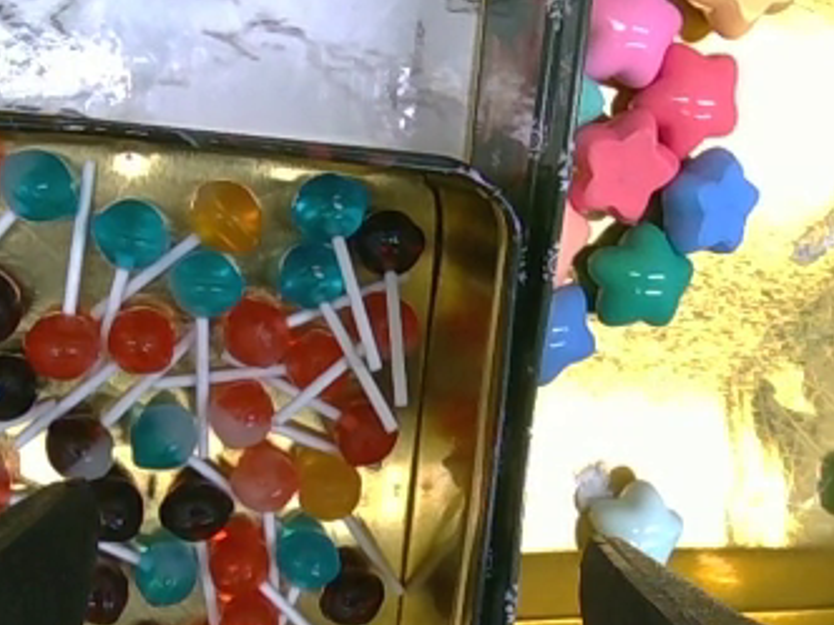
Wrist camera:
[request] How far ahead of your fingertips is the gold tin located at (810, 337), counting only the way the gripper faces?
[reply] 9.3 centimeters
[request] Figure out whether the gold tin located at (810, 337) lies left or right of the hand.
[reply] right
